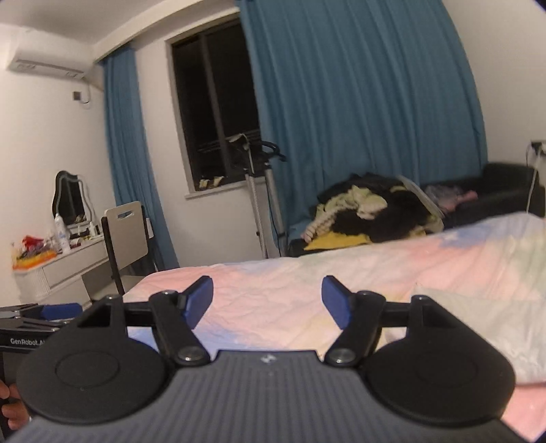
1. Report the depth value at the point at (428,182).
The depth is 152.3 cm.
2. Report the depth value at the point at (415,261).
The depth is 58.2 cm.
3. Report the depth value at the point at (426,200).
The depth is 119.7 cm.
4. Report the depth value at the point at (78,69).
The depth is 144.9 cm.
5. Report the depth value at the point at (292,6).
The depth is 138.0 cm.
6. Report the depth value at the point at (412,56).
The depth is 130.7 cm.
